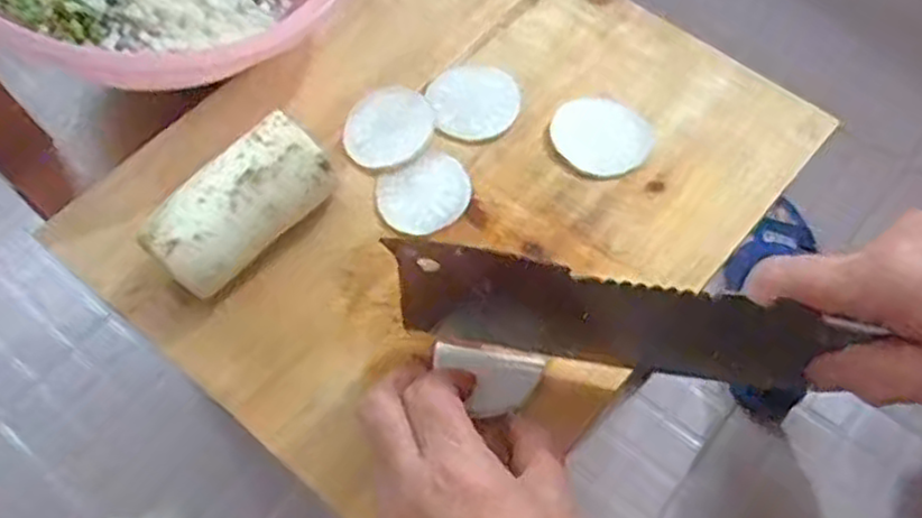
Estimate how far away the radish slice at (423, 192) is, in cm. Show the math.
Opposite edges: (380, 218), (467, 173)
True size ≈ 5.6 cm
Apparent size = √((467 - 380)² + (218 - 173)²) = 98 px
Focal length ≈ 790 px
Distance = focal length · true size / apparent size = 790 · 5.6 / 98 = 45.1 cm
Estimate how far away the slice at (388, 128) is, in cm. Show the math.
Opposite edges: (343, 129), (434, 129)
True size ≈ 5.5 cm
Apparent size = 434 - 343 = 91 px
Distance = focal length · true size / apparent size = 790 · 5.5 / 91 = 47.7 cm
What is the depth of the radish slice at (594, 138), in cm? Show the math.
Opposite edges: (549, 136), (654, 136)
True size ≈ 6.1 cm
Apparent size = 654 - 549 = 105 px
Distance = focal length · true size / apparent size = 790 · 6.1 / 105 = 45.9 cm
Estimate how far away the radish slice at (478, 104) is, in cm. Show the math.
Opposite edges: (424, 95), (521, 95)
True size ≈ 5.9 cm
Apparent size = 521 - 424 = 97 px
Distance = focal length · true size / apparent size = 790 · 5.9 / 97 = 48.1 cm
